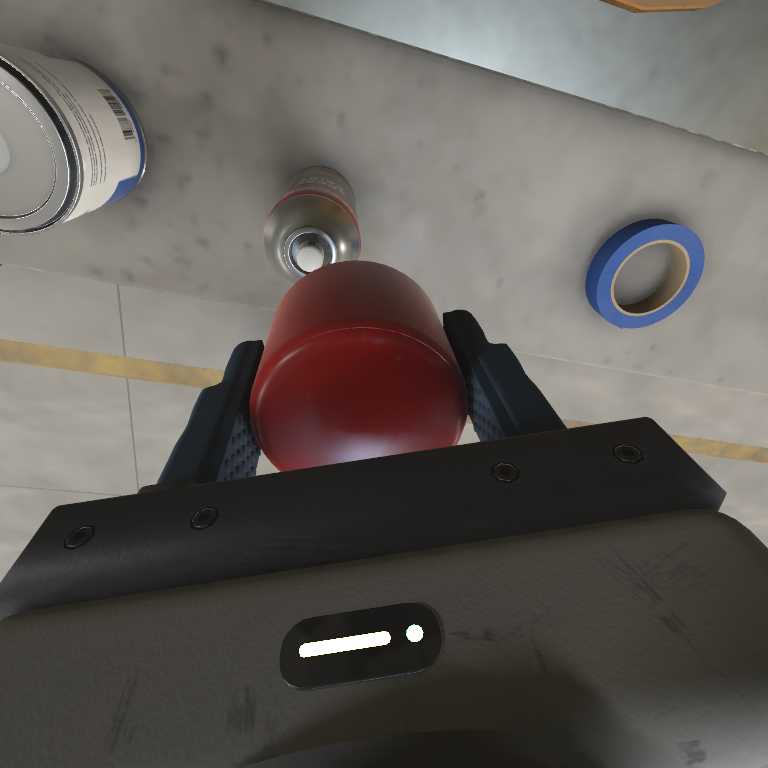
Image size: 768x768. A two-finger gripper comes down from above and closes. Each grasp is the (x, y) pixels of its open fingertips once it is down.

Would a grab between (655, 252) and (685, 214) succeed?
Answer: Yes

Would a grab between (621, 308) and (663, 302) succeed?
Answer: No

